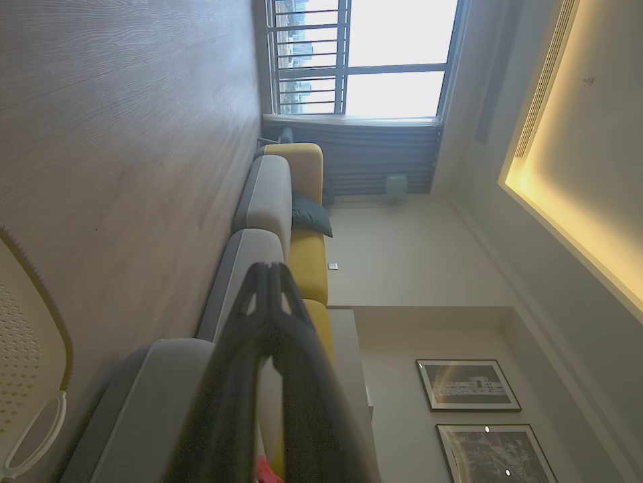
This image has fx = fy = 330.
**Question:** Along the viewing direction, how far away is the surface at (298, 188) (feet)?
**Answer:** 10.1 ft

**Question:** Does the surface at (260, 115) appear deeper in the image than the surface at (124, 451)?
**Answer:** yes

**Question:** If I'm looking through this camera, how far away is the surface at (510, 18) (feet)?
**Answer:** 11.4 ft

